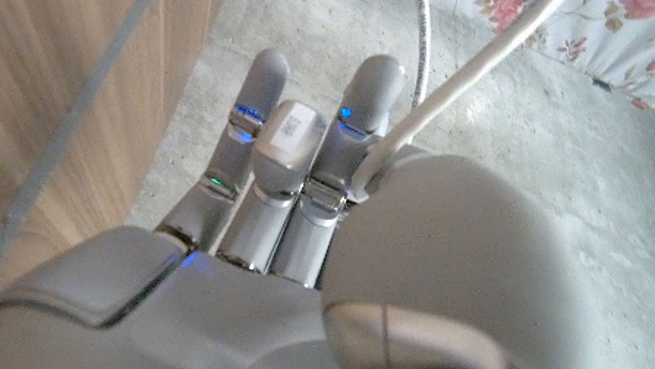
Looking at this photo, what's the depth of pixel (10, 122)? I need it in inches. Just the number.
5.1
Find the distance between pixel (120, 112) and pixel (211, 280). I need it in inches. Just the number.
9.6
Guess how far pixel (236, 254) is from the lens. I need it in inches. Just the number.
3.9
